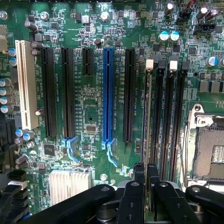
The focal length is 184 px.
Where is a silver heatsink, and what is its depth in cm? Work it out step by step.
Location: (70, 184)
Endpoints: (49, 188), (91, 184)
Span in pixels = sqrt((91 - 49)**2 + (188 - 184)**2) = 42 px
Actual span ~ 4.6 cm
Depth = focal length * actual span / span in pixels = 184 * 4.6 / 42 = 20.2 cm
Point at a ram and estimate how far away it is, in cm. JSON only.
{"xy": [147, 117], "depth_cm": 18.4}
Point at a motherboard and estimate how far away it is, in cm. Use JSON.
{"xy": [91, 121], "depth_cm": 19.2}
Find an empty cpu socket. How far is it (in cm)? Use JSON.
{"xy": [222, 149], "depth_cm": 18.6}
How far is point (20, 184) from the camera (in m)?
0.206
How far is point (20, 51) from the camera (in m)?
0.168
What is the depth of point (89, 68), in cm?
17.4
